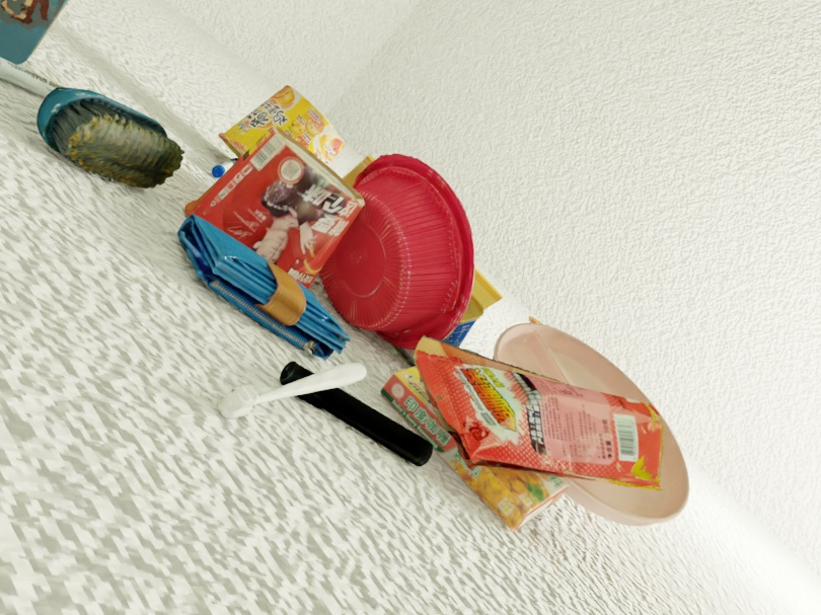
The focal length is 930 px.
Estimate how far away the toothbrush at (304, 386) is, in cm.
57.9
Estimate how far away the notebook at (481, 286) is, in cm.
100.6
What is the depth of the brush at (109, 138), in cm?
72.4
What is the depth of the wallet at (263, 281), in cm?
72.3
